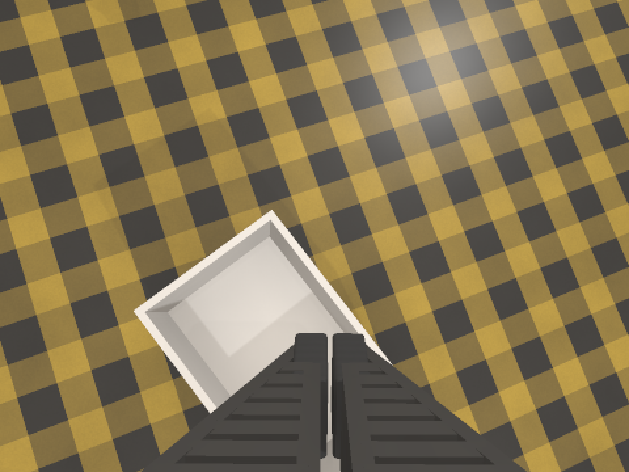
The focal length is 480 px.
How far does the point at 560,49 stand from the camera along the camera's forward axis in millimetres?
257

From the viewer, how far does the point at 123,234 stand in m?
0.22

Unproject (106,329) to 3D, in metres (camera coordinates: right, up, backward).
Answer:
(-0.090, -0.041, -0.212)

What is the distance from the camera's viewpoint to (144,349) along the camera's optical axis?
21.2cm

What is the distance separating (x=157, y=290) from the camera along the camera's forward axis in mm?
217

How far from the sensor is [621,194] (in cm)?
24.7

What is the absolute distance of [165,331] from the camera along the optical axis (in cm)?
18.2

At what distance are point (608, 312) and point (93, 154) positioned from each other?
260 mm

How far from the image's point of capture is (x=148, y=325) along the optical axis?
0.565ft

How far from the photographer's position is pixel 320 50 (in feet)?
0.80

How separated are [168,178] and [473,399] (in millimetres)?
175

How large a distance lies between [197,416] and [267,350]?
0.134 feet

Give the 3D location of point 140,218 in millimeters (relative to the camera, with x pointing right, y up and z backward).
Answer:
(-79, 8, -221)

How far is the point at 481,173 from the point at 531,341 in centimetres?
8.6

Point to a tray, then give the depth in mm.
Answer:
[247,315], 216 mm
